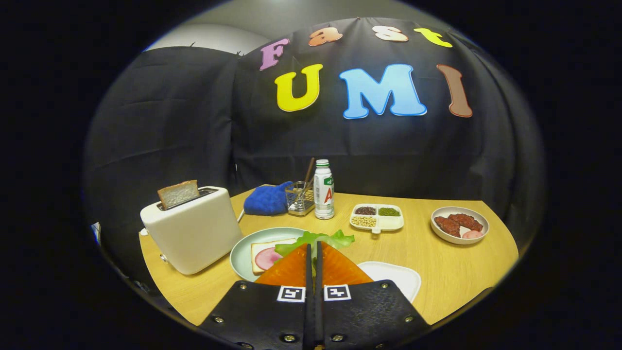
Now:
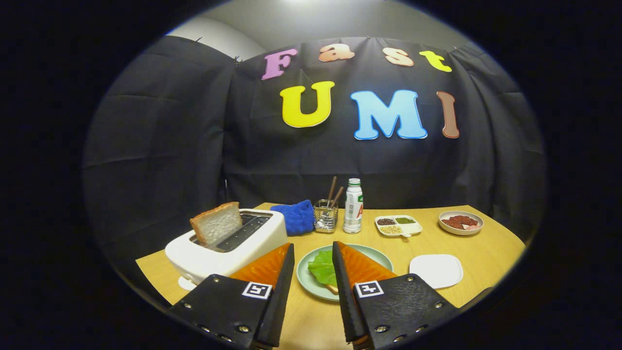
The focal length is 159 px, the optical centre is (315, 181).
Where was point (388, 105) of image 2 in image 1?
[379, 81]
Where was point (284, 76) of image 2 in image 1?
[278, 65]
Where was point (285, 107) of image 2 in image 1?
[278, 93]
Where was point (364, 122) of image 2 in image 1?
[353, 101]
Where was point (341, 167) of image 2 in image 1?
[331, 149]
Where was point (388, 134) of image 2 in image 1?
[379, 111]
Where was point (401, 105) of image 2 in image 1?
[393, 80]
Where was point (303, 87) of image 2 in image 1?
[294, 73]
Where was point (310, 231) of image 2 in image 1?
[283, 212]
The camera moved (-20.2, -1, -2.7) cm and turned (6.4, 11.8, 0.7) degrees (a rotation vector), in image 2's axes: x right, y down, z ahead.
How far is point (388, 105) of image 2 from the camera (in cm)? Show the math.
In image 1: (379, 81)
Lens distortion: too large to triangulate
Depth by eye ≈ 63.9 cm
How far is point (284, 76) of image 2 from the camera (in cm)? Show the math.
In image 1: (278, 65)
Lens distortion: too large to triangulate
Depth by eye ≈ 78.5 cm
